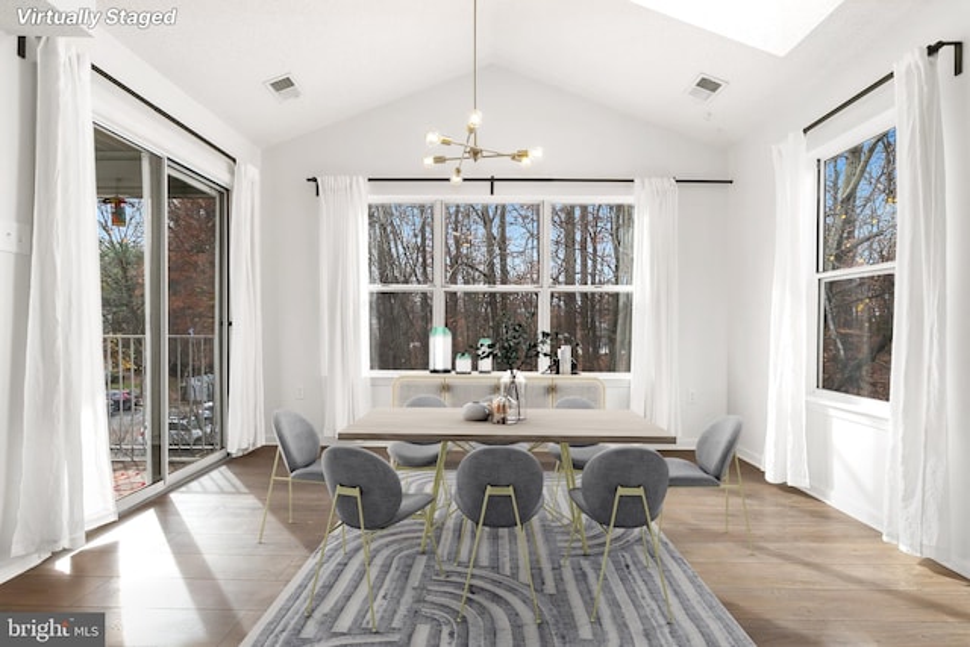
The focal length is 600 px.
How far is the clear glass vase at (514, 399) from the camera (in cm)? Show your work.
Opposite edges: (512, 369), (513, 422)
Actual span ≈ 29.6 cm
Apparent span = √((513 − 512)² + (422 − 369)²) = 53 px
Depth = focal length × actual span ÷ apparent span = 600 × 29.6 ÷ 53 = 335.1 cm
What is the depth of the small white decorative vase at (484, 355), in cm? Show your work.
Opposite edges: (484, 337), (484, 373)
Actual span ≈ 34.8 cm
Apparent span = 373 − 337 = 36 px
Depth = focal length × actual span ÷ apparent span = 600 × 34.8 ÷ 36 = 580.0 cm
